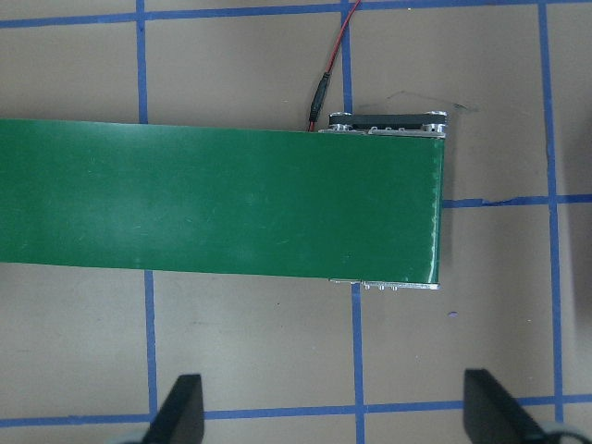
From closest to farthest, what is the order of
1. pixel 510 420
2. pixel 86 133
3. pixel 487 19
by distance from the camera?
pixel 510 420
pixel 86 133
pixel 487 19

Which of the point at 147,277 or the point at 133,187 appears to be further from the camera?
the point at 147,277

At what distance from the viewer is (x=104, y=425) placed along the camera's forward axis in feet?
1.675

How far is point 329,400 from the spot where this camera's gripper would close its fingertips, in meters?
0.386

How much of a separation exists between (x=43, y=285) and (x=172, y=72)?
297 mm

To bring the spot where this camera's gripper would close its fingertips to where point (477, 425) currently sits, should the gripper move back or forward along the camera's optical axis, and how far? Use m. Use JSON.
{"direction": "back", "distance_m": 0.025}

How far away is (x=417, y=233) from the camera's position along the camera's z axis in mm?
444

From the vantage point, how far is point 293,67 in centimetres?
50.8

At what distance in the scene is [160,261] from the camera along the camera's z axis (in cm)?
44.3

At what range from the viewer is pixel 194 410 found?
135 millimetres

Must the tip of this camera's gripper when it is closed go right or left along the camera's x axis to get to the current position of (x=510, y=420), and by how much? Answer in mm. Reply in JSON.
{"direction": "right", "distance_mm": 45}

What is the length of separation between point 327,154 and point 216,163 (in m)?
0.115

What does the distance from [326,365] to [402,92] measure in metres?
0.339

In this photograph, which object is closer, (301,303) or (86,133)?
(86,133)

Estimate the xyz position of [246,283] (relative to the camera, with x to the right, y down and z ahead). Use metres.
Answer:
(-0.066, 0.077, 0.510)

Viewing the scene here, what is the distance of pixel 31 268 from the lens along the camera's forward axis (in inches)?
20.00

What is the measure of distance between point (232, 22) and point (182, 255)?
28.2cm

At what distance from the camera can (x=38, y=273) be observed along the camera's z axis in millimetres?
508

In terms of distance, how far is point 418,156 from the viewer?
0.443 meters

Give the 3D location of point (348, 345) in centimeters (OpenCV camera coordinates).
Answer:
(5.6, 15.1, 51.1)

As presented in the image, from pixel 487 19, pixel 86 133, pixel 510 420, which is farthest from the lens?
pixel 487 19

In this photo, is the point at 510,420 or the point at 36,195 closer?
the point at 510,420

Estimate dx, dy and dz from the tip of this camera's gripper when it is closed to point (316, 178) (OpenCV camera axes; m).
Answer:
(0.005, -0.102, 0.284)

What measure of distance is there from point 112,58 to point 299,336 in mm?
399

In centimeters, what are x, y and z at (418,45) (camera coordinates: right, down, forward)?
(13.9, -20.7, 50.9)

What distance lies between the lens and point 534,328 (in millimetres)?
512

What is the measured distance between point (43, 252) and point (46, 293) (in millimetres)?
93
